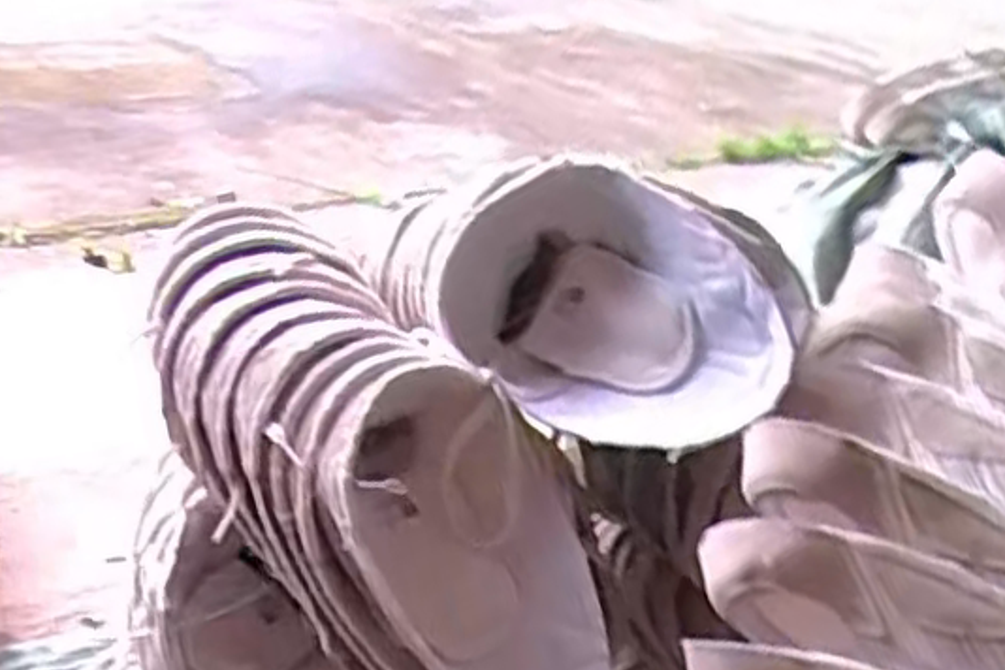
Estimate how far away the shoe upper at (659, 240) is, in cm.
65.9
